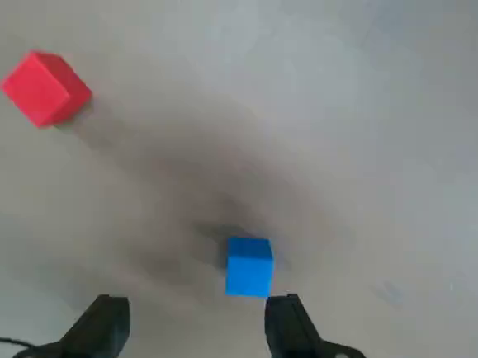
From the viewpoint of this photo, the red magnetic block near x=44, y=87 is 20.2 cm away.
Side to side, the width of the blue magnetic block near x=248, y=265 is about 3.7 cm.
